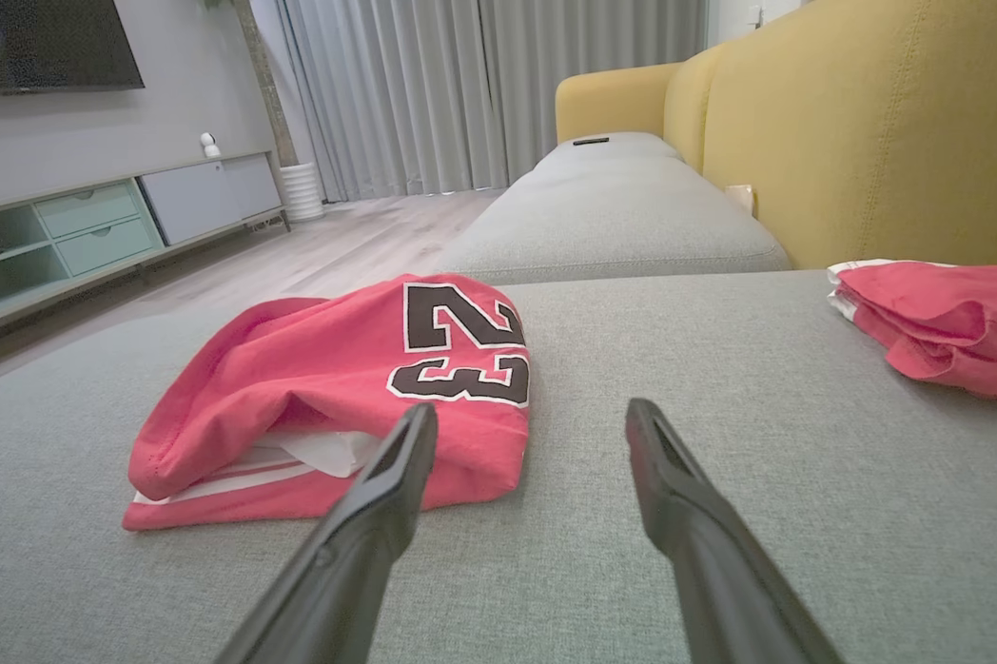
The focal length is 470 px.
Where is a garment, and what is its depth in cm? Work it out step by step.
Location: (315, 365)
Endpoints: (152, 412), (528, 384)
Size in the image = sqrt((528 - 152)**2 + (412 - 384)**2) = 377 px
Physical size ~ 20.3 cm
Depth = focal length * physical size / size in the image = 470 * 20.3 / 377 = 25.3 cm
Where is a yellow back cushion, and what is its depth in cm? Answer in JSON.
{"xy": [691, 142], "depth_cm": 163.0}
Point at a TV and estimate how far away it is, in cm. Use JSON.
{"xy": [48, 51], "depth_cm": 179.5}
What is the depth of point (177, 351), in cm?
42.5
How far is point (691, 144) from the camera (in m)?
1.63
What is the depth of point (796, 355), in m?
0.30
